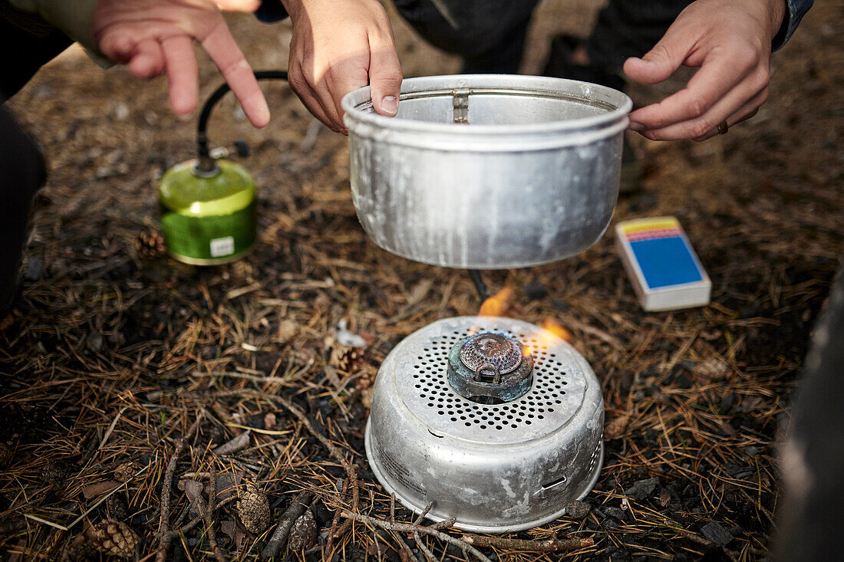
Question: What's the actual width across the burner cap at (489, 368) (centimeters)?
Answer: Approximately 6.9 centimeters.

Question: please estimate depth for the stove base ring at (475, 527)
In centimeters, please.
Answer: Roughly 58.1 centimeters from the viewpoint.

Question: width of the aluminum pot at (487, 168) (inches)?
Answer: 6.7 inches, roughly.

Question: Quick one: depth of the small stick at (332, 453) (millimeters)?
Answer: 644 millimeters from the camera.

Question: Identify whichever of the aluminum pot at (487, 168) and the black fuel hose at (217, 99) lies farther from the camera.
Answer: The black fuel hose.

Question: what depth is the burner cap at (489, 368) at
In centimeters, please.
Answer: It's 60.0 centimeters away.

